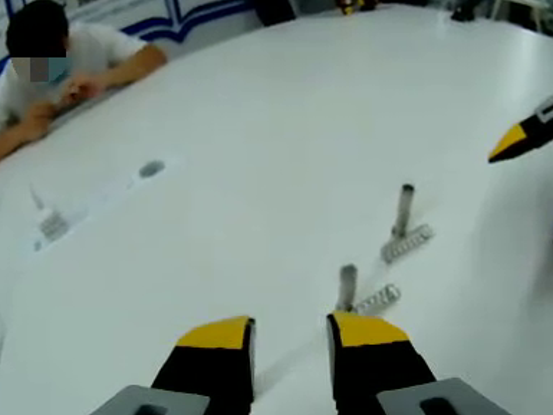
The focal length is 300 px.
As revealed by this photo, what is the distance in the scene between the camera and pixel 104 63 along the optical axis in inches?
31.37

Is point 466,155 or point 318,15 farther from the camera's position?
point 318,15

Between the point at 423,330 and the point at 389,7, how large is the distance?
156.2 cm

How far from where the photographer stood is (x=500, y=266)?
0.728 feet

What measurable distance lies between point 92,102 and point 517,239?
100.2 cm

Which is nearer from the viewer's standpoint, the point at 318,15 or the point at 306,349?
the point at 306,349

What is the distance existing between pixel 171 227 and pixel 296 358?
0.650ft

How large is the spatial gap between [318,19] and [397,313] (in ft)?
4.073

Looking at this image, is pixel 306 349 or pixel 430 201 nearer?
pixel 306 349

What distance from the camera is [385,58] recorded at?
63.3 cm

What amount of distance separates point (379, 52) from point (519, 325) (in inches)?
27.52

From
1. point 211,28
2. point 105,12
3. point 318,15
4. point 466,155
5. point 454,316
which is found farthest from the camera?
point 211,28

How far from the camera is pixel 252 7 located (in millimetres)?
2106

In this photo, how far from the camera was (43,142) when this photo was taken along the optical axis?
60.2 cm

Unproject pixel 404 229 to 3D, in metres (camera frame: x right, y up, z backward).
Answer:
(0.119, -0.022, -0.267)

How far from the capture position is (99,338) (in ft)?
0.765

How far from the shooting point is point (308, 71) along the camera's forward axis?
619mm

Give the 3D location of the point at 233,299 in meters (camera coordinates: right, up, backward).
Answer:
(-0.037, -0.080, -0.254)

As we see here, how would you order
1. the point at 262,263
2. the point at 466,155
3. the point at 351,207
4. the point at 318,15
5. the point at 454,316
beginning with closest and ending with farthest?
the point at 454,316 < the point at 262,263 < the point at 351,207 < the point at 466,155 < the point at 318,15

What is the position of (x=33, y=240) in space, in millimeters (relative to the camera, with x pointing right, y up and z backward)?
(-354, -60, -341)

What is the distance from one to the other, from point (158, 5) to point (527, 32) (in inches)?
86.75

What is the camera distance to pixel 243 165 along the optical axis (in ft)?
1.282

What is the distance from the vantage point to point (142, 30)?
5.466ft
